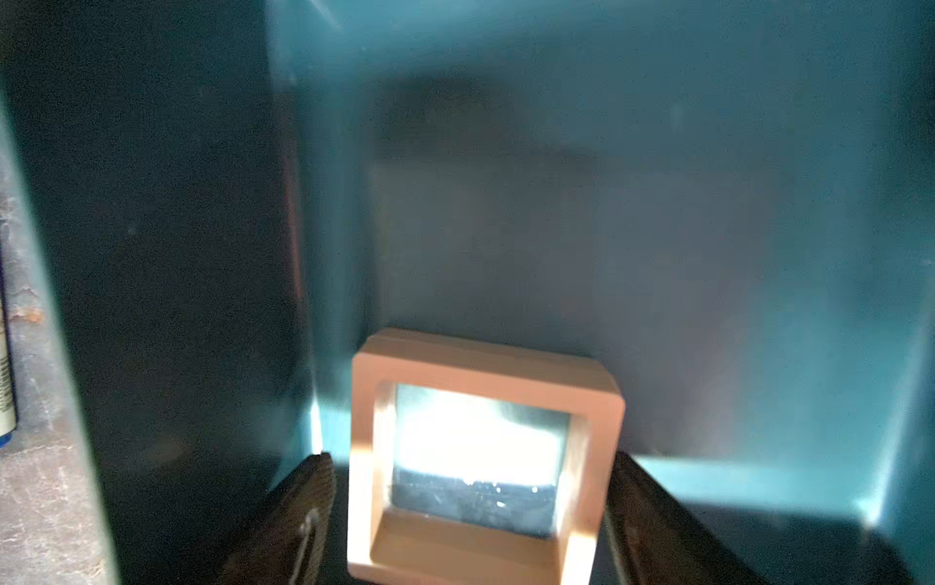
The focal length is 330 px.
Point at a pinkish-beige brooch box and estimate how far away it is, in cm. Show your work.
Location: (480, 364)
Endpoints: (350, 455), (613, 462)
Size in the image = sqrt((613 - 350)^2 + (462 - 455)^2) = 263 px
Actual size: about 7.1 cm
Depth = focal length * actual size / size in the image = 330 * 7.1 / 263 = 8.9 cm
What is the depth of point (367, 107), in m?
0.096
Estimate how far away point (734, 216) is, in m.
0.089
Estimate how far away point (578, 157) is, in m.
0.091
